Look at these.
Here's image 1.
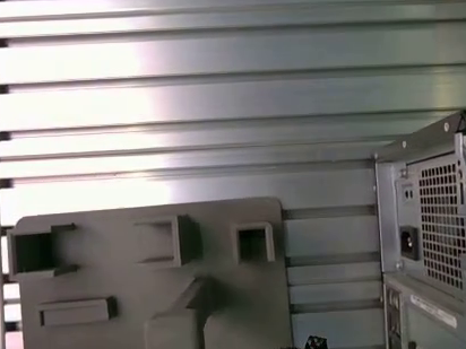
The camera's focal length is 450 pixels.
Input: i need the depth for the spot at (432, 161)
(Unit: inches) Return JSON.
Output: {"value_in": 11.0}
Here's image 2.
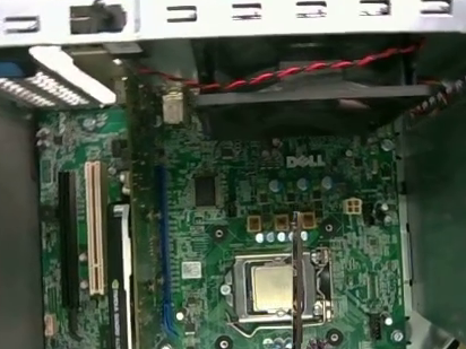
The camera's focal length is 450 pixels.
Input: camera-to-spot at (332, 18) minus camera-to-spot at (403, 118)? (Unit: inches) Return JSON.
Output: {"value_in": -6.2}
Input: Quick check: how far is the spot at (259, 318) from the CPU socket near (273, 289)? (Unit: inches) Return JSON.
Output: {"value_in": 0.9}
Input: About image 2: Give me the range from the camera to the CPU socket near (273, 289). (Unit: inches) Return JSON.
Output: {"value_in": 11.7}
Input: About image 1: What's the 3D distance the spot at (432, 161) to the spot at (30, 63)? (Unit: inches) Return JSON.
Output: {"value_in": 13.1}
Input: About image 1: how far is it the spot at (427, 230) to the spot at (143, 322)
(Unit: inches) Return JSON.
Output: {"value_in": 9.2}
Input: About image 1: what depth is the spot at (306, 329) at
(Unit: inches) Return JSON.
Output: {"value_in": 14.4}
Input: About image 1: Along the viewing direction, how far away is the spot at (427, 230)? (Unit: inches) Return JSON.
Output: {"value_in": 11.6}
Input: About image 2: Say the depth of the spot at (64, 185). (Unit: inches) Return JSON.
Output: {"value_in": 12.0}
